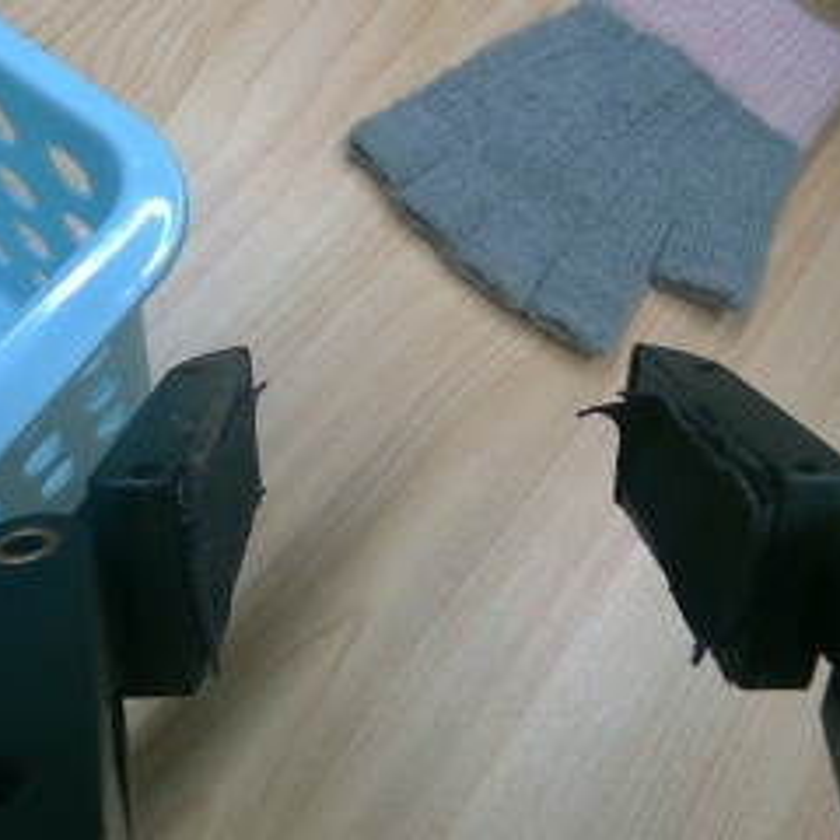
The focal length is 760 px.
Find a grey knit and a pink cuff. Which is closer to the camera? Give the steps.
Grey knit: at (579, 166), depth: about 22.6 cm
Pink cuff: at (771, 54), depth: about 25.4 cm
Compare the depths: 22.6 < 25.4
Answer: grey knit
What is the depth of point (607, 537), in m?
0.187
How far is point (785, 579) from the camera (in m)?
0.078
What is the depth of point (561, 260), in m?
0.213
